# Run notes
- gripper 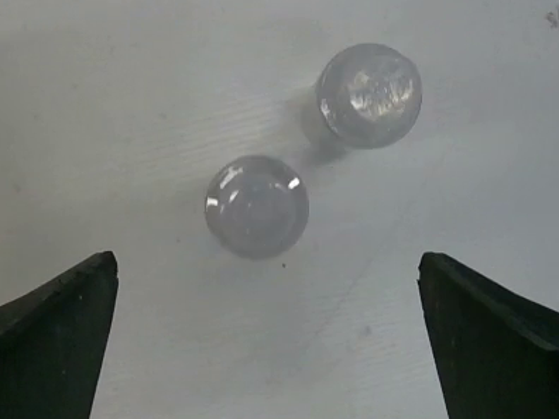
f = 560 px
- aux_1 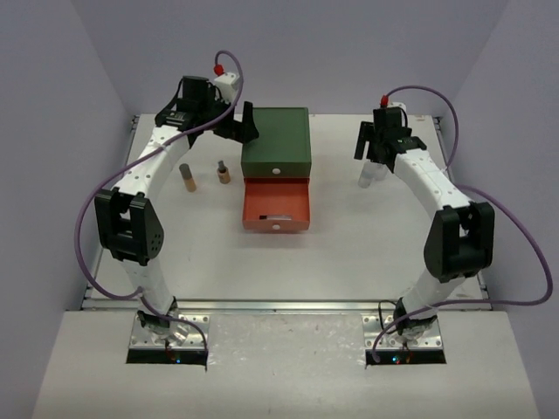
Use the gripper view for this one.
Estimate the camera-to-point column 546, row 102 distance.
Depth: 31.2 cm.
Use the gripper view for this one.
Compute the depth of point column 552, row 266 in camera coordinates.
Its depth is about 32.0 cm.
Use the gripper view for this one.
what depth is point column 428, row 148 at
Depth: 31.0 cm.
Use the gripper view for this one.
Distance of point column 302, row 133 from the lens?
About 30.6 cm from the camera.
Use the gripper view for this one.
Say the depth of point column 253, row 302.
I'd say 31.2 cm.
